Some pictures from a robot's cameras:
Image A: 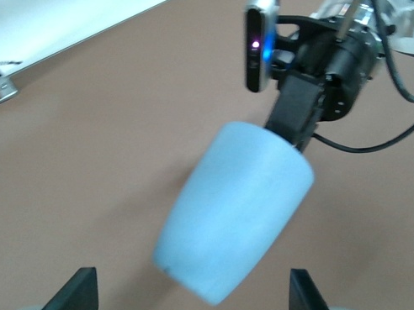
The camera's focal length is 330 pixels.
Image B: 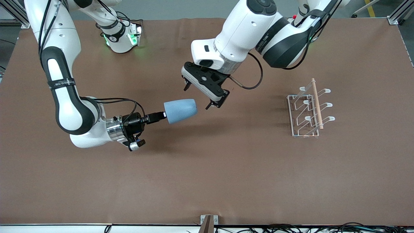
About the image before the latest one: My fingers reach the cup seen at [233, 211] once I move 2 cm right, 3 cm up and 4 cm forward.
